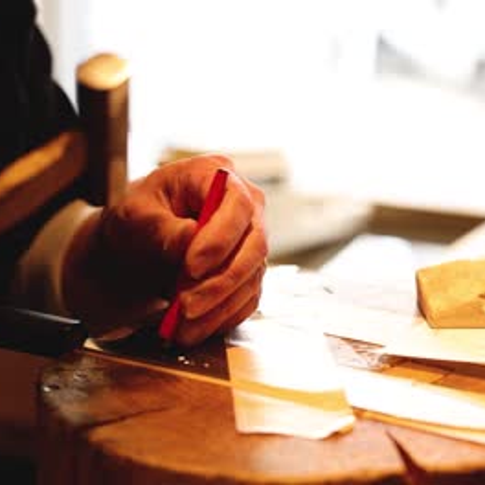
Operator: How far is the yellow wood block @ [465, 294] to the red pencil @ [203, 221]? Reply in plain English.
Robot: The red pencil @ [203, 221] lies at a distance from the yellow wood block @ [465, 294] of about 18.9 centimeters.
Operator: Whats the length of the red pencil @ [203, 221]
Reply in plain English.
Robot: A ruler laid along the red pencil @ [203, 221] would read about 11.9 centimeters.
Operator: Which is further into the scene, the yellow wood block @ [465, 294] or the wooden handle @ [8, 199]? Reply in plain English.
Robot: Between the yellow wood block @ [465, 294] and the wooden handle @ [8, 199], the one lying at greater depth is the yellow wood block.
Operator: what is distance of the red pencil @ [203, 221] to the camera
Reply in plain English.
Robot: Judging by eye, the red pencil @ [203, 221] is 106.6 centimeters from the camera.
